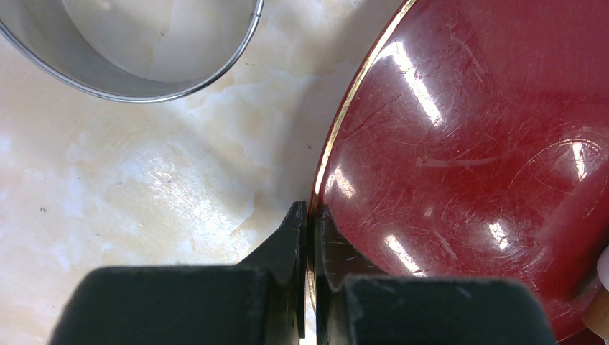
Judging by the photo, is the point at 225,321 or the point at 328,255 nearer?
the point at 225,321

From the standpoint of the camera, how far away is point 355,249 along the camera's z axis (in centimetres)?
9.0

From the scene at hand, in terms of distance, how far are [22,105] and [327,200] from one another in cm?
12.6

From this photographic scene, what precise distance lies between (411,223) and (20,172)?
177mm

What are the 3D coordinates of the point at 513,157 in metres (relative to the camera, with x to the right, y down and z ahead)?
(0.107, -0.008, 0.162)

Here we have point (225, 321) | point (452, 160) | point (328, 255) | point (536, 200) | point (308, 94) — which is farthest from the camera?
point (536, 200)

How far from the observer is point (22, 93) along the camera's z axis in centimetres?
11.3

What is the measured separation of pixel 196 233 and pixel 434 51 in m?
0.136

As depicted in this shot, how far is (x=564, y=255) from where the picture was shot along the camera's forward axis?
0.198 metres

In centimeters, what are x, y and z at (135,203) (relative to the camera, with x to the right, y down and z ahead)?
(-7.7, 1.4, 13.7)

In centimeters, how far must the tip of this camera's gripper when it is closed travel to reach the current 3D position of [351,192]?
2.2

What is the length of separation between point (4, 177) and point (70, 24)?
2.66 inches

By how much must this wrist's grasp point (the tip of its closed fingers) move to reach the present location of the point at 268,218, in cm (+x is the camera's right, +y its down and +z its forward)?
(-2.0, 0.3, 0.3)

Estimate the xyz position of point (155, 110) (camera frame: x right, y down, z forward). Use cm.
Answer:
(-6.2, -2.5, 12.4)

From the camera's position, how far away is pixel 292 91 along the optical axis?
13.1cm

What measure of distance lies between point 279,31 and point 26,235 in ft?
0.455

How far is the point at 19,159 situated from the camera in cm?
12.1

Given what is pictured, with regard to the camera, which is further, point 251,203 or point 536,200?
point 536,200

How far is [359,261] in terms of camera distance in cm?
8.2

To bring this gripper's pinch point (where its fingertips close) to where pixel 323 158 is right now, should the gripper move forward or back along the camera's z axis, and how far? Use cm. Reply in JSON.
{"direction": "back", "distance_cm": 2.6}

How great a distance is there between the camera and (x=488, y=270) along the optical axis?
0.190 m

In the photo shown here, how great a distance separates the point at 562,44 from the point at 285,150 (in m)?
0.138

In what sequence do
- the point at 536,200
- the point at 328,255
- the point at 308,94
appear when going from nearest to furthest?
the point at 328,255
the point at 308,94
the point at 536,200

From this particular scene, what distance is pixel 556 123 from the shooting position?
0.159m

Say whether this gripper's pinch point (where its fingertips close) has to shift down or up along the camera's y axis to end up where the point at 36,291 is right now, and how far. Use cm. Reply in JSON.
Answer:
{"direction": "down", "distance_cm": 3.6}

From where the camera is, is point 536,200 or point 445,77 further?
point 536,200

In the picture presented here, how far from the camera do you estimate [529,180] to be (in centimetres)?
17.0
